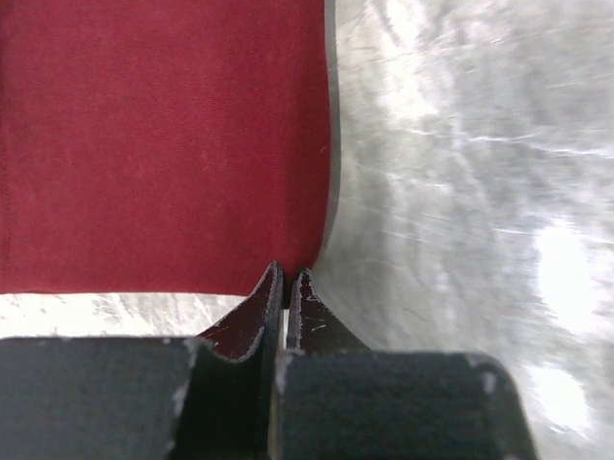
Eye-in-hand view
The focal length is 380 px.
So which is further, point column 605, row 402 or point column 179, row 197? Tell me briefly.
The farther one is point column 179, row 197.

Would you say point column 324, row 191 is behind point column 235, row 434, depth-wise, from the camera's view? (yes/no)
Yes

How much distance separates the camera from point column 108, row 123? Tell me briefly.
Around 18.0cm.

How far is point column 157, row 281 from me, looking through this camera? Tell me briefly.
Point column 157, row 281 sits about 18.2cm away.

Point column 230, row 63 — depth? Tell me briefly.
Approximately 16.1cm.

